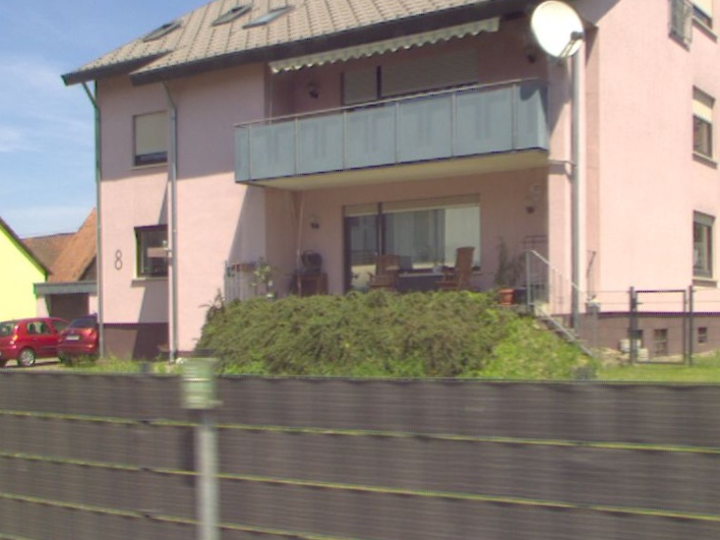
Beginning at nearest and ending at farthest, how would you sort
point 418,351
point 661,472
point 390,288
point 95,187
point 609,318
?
1. point 661,472
2. point 418,351
3. point 609,318
4. point 390,288
5. point 95,187

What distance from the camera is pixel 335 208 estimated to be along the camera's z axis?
22.3 meters

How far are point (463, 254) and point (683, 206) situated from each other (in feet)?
20.7

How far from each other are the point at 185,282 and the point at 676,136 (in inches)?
459

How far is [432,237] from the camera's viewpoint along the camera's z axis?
70.2ft

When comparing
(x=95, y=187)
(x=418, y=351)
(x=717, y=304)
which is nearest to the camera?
(x=418, y=351)

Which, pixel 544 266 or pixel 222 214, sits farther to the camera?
pixel 222 214

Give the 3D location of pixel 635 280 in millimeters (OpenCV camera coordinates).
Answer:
(5610, 205, 20279)

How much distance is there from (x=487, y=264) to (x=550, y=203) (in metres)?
2.67

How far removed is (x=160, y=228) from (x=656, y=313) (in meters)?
12.8

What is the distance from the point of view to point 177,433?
421 centimetres

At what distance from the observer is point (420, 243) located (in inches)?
852

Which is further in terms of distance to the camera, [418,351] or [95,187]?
[95,187]

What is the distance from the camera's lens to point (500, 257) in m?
19.9

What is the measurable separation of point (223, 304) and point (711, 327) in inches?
475

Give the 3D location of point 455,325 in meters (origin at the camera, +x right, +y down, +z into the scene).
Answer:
(1.60, 0.91, 16.58)

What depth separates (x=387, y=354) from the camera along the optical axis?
1662cm

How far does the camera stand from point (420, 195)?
69.0ft

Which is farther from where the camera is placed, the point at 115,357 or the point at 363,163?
the point at 115,357

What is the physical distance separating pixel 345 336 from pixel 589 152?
591 cm

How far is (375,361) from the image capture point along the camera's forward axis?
16647 millimetres

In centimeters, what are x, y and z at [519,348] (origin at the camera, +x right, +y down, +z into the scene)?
(263, 126, 1643)

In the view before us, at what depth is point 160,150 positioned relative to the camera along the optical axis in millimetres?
26399
